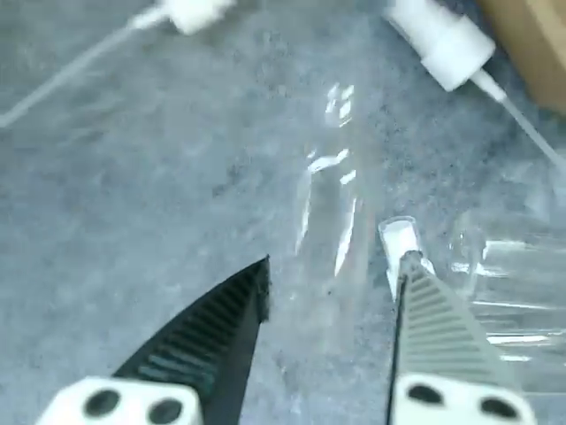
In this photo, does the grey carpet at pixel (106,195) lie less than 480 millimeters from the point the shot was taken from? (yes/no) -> Yes.
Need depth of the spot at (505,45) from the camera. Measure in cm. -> Estimated at 15.8 centimeters.
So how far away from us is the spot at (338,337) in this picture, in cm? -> It's 21.7 centimeters away.
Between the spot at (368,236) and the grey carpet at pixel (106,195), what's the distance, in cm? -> Around 12.9 centimeters, point to point.
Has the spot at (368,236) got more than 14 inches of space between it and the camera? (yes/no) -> No.
